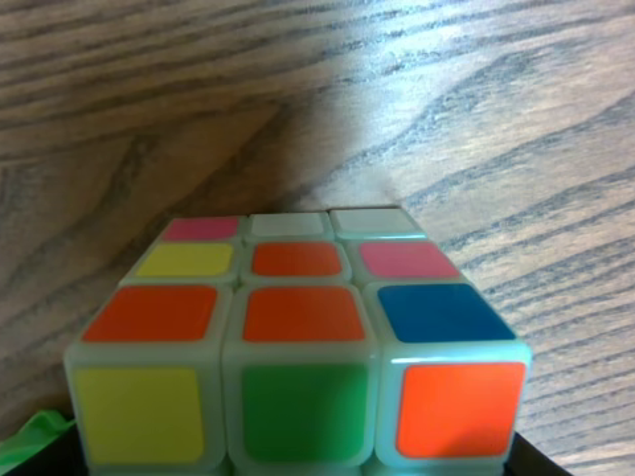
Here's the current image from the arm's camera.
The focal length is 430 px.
[INFO] depth of the spot at pixel (282, 229) (inches): 4
[INFO] estimated depth of the spot at pixel (118, 25) (inches): 3
[INFO] camera depth of the spot at pixel (159, 29) (inches): 3
[INFO] the spot at pixel (404, 164) range from camera (inches): 4
[INFO] the spot at pixel (569, 206) camera distance (inches): 4
[INFO] the spot at pixel (85, 302) distance to camera (inches): 4
